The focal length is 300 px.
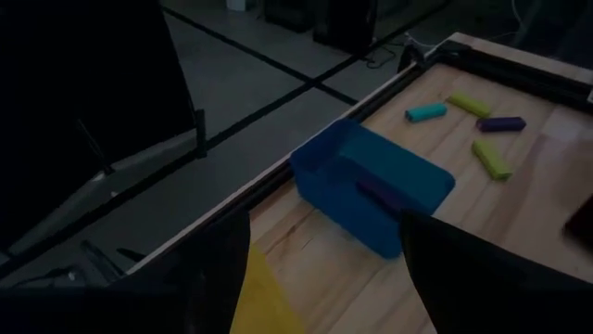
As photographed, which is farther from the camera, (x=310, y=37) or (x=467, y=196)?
(x=310, y=37)

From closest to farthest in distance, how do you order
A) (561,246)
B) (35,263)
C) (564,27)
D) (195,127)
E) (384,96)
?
(561,246) → (384,96) → (35,263) → (195,127) → (564,27)

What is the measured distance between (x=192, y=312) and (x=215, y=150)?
1.751m

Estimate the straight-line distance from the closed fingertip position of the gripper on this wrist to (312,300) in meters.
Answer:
0.263

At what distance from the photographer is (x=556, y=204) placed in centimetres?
42.0

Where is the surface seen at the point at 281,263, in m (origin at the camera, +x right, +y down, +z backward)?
(-0.021, 0.115, -0.370)

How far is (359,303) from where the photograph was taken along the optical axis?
0.334 m

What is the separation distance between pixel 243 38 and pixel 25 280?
7.673 ft

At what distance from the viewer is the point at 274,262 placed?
1.216 feet

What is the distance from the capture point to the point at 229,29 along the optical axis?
288.1 centimetres

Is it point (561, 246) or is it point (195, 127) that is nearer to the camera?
point (561, 246)

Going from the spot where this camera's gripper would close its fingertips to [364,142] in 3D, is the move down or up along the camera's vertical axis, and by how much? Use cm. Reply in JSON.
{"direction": "up", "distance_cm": 6.0}

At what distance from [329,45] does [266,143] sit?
4.317 feet

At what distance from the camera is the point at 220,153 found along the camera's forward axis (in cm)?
172.6

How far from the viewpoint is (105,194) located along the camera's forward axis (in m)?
1.533

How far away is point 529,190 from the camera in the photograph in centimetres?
43.7

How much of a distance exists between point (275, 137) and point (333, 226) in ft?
4.732

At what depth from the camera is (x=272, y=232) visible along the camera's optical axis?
399 mm

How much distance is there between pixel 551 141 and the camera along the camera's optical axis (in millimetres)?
507

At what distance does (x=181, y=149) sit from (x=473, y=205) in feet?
5.365

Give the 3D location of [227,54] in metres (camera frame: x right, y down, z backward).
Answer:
(-0.605, -0.982, -2.548)

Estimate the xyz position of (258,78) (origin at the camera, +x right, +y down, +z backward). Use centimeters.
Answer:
(-29.9, -69.1, -227.2)

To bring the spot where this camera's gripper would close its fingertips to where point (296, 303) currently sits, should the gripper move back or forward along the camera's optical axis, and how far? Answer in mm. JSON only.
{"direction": "forward", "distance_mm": 227}

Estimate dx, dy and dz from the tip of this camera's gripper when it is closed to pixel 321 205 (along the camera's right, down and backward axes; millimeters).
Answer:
(22, 30, -300)

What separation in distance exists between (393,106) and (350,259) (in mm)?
337

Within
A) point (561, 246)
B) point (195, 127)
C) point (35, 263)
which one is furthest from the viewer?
point (195, 127)

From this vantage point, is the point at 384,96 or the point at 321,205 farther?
the point at 384,96
